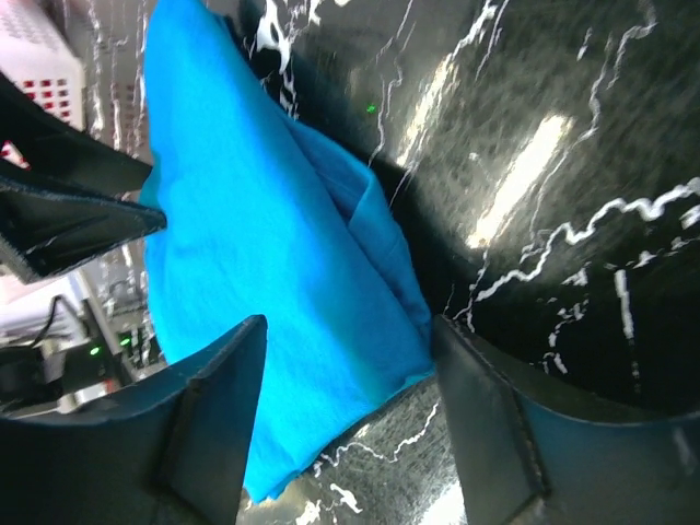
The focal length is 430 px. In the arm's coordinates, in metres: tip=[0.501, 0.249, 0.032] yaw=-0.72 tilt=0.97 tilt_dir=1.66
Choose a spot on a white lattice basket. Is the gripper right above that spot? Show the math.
White lattice basket: pixel (37, 60)
Where the gripper would land: (349, 323)
Gap right in the picture ~ -0.386 m
Gap up in the picture ~ 0.140 m
Picture right, in the arm's axes = (cos(yaw), sin(yaw)) = (cos(-0.72), sin(-0.72)) = (0.752, -0.659)
Picture up, in the arm's axes = (-sin(yaw), cos(yaw)) = (0.659, 0.752)
Move = gap right * picture right + gap up * picture up = -0.386 * (0.752, -0.659) + 0.140 * (0.659, 0.752) = (-0.198, 0.360) m
New position = tip + move = (0.501, 0.249) + (-0.198, 0.360) = (0.303, 0.609) m
Length of the move = sqrt((-0.198)**2 + 0.360**2) = 0.411 m
Lined up (within 0.02 m)? 0.411 >= 0.02, so no
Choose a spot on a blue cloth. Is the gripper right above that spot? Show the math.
Blue cloth: pixel (282, 232)
Where the gripper would land: (349, 323)
Gap right in the picture ~ -0.029 m
Gap up in the picture ~ 0.030 m
Picture right, in the arm's axes = (cos(yaw), sin(yaw)) = (cos(-0.72), sin(-0.72)) = (0.752, -0.659)
Picture up, in the arm's axes = (-sin(yaw), cos(yaw)) = (0.659, 0.752)
Move = gap right * picture right + gap up * picture up = -0.029 * (0.752, -0.659) + 0.030 * (0.659, 0.752) = (-0.002, 0.042) m
New position = tip + move = (0.501, 0.249) + (-0.002, 0.042) = (0.499, 0.291) m
Length of the move = sqrt((-0.002)**2 + 0.042**2) = 0.042 m
Lined up (within 0.02 m)? 0.042 >= 0.02, so no
